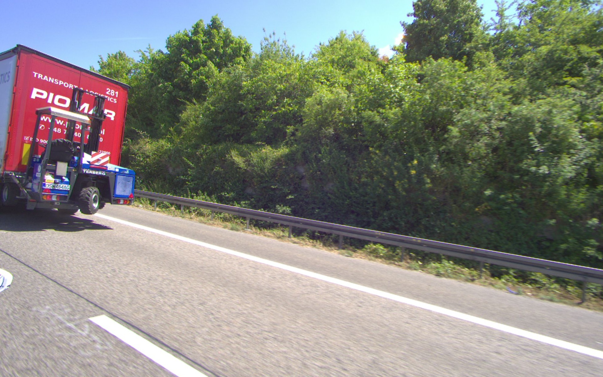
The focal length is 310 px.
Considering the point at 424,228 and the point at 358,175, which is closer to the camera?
the point at 424,228

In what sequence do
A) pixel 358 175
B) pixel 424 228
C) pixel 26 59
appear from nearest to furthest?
pixel 26 59 < pixel 424 228 < pixel 358 175

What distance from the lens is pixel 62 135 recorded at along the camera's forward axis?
7132mm

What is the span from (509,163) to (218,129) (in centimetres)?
1554

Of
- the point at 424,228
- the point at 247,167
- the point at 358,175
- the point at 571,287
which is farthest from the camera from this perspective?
the point at 247,167

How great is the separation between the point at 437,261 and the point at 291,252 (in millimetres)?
4953

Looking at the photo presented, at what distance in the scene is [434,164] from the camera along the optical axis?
436 inches

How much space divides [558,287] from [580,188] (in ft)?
11.0

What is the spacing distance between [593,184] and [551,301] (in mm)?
5806

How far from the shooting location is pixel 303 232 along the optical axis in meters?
12.6

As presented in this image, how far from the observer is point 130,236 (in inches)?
312

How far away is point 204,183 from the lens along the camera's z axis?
55.4 feet

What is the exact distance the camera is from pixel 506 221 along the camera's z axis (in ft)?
32.3

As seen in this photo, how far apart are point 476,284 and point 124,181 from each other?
28.5 feet

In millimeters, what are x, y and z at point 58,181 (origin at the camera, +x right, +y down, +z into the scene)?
(-5031, -307, 6384)

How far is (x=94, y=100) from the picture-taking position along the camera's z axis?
279 inches

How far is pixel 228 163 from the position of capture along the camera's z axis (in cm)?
1666

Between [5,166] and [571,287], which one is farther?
[571,287]

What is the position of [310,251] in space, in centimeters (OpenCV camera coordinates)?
(22, 151, 886)

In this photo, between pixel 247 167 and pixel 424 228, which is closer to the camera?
pixel 424 228

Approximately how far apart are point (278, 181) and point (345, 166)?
341 centimetres

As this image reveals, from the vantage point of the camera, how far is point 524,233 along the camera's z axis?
9667 millimetres

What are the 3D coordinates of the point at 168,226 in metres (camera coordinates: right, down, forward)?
(-4.45, 0.95, 10.27)
